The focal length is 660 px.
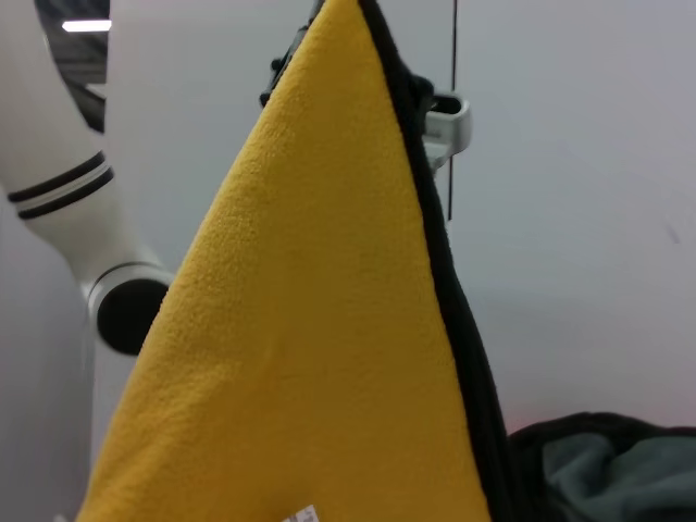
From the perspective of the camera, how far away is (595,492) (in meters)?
0.453

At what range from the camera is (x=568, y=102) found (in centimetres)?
66.5

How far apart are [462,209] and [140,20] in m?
0.394

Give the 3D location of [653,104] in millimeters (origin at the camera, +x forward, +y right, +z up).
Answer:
(660, 295, 157)

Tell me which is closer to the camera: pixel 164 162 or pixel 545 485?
pixel 545 485

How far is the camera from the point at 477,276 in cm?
64.5

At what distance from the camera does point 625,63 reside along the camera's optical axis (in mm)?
666

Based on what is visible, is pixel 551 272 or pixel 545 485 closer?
pixel 545 485

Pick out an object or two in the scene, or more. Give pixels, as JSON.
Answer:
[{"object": "white arm segment", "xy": [65, 196]}, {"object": "towel", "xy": [314, 326]}]

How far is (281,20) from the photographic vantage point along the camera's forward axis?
2.290 feet

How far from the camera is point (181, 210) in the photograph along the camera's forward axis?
2.176ft

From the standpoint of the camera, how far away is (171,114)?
0.681 meters

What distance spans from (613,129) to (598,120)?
0.018 meters

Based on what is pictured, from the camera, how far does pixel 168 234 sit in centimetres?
66.0

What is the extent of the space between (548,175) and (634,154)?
0.286 feet

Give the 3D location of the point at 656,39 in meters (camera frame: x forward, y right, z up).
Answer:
(0.663, 0.300, 0.223)

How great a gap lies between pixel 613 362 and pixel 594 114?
0.246m
